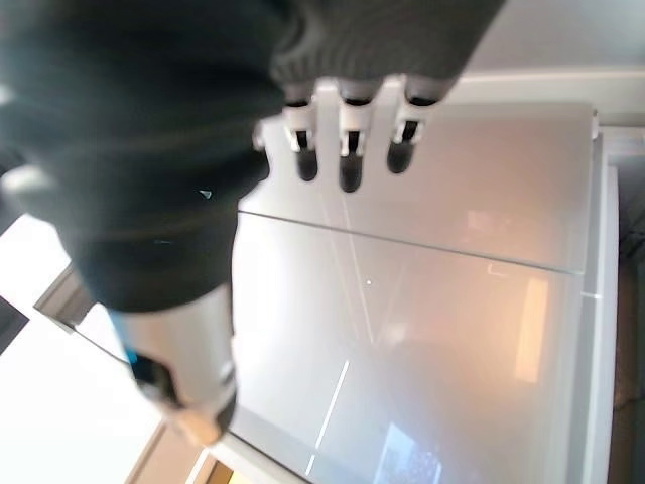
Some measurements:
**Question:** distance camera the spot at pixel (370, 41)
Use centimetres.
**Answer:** 7

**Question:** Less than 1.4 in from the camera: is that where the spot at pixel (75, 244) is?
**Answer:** No

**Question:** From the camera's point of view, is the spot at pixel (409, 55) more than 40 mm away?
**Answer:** Yes

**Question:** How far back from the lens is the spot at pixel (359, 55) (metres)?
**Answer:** 0.08

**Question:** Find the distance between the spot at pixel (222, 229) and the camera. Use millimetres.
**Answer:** 68

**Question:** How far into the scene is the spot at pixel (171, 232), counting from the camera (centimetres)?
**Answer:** 6

